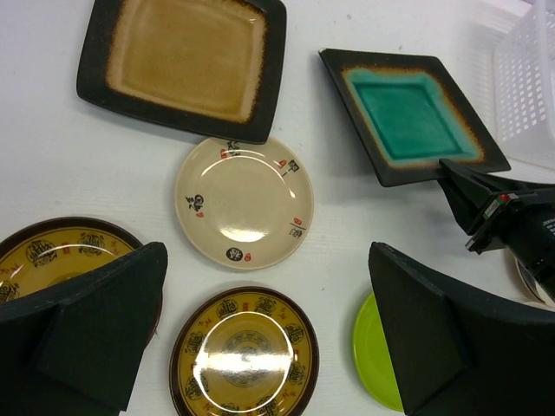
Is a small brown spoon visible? No.
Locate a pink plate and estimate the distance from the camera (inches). I'd need a view that shows the pink plate, and this one doesn't.
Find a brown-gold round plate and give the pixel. (244, 354)
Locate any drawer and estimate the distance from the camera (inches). The camera can't see the drawer from here.
